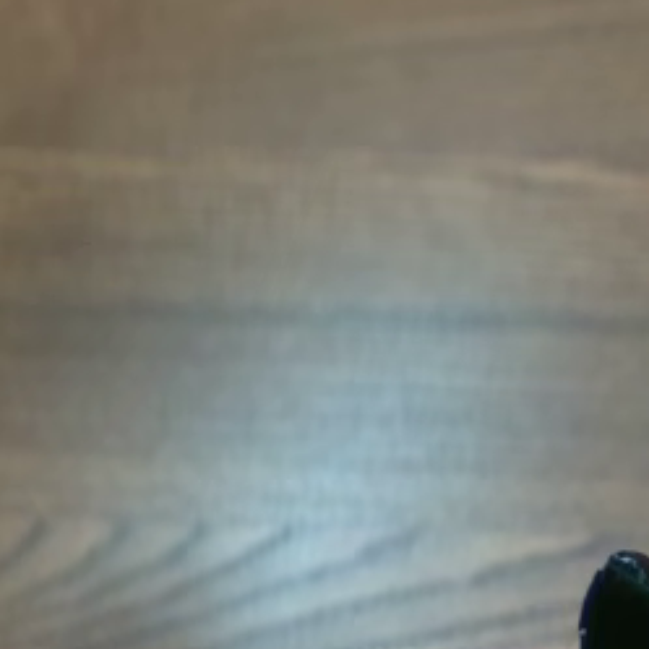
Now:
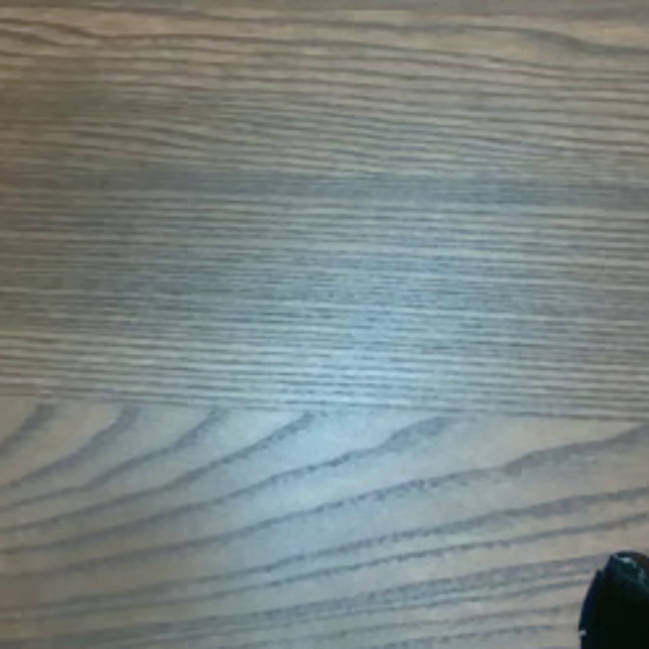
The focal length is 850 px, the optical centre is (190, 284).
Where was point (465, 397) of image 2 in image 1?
[433, 512]
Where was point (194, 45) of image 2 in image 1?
[179, 186]
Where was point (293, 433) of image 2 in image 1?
[273, 548]
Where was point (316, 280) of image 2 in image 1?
[293, 402]
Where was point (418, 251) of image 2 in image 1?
[387, 375]
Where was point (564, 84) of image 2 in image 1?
[515, 220]
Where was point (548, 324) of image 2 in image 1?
[509, 442]
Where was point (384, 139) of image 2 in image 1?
[353, 271]
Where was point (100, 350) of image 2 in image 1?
[93, 470]
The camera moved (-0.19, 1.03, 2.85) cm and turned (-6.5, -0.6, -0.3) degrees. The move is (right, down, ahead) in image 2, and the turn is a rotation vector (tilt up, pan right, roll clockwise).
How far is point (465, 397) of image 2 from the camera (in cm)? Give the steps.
Match in image 1: (433, 512)
Lens distortion: small
With the camera's turn undone = (433, 512) rotated by (6.5, 0.6, 0.3) degrees = (436, 413)
Parallax in x = 436 - 465 = -29 px
Pixels from centre = 436 - 190 = 246 px
Depth = (focal length * move right - pixels from centre * move ahead) / parallax = (850 * (-0.19) - 246 * 2.85) / (-29) = (-161.5 - 701.1) / (-29) = -862.6 / (-29) = 29.7 cm
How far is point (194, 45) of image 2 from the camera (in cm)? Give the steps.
Match in image 1: (179, 186)
Lens distortion: small
With the camera's turn undone = (179, 186) rotated by (6.5, 0.6, 0.3) degrees = (189, 87)
Parallax in y = 87 - 45 = 42 px
Pixels from centre = 87 - 284 = -197 px
Depth = (focal length * move down - pixels from centre * move ahead) / parallax = (850 * 1.03 - (-197) * 2.85) / 42 = (875.5 - (-561.45)) / 42 = 1436.95 / 42 = 34.2 cm
